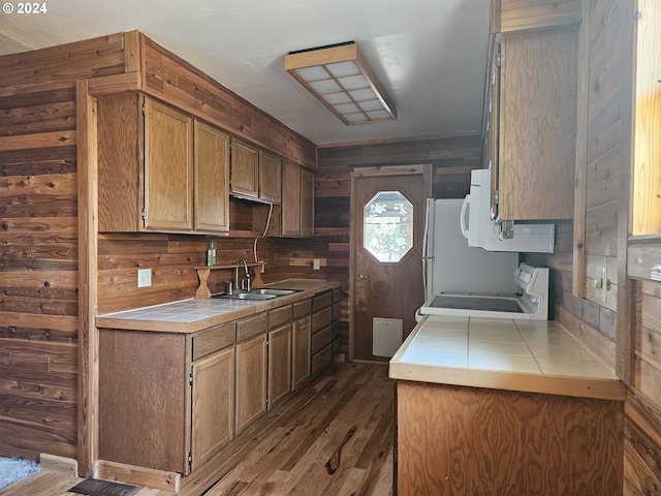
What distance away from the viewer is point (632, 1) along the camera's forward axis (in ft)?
3.43

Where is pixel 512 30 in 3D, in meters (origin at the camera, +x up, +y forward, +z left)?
(0.85, 1.62, -0.71)

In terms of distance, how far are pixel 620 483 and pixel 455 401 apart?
0.49 metres

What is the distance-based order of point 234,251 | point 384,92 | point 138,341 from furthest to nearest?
point 234,251 → point 384,92 → point 138,341

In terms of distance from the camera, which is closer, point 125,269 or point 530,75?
point 530,75

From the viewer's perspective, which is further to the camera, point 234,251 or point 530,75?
point 234,251

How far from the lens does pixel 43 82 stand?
2.38 metres

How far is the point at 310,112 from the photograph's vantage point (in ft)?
11.5

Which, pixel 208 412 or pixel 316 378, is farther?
pixel 316 378

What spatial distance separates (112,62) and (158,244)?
109 centimetres

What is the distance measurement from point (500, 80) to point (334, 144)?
9.59 ft

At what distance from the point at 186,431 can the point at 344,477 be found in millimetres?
902

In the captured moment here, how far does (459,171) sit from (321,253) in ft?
5.52

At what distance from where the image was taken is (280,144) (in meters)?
3.80

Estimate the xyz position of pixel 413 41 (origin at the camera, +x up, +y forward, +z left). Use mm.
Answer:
(1149, 2301, -464)

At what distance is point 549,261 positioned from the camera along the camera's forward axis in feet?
7.47

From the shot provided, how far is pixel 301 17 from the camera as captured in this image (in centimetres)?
205

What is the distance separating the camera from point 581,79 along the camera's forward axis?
1.52 meters

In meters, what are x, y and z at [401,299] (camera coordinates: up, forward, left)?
(-0.54, 4.36, -0.75)

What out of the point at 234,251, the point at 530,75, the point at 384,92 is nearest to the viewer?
the point at 530,75

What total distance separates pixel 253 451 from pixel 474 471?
5.63ft

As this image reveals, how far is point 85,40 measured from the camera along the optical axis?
2275 mm

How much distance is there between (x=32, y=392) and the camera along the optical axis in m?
2.42
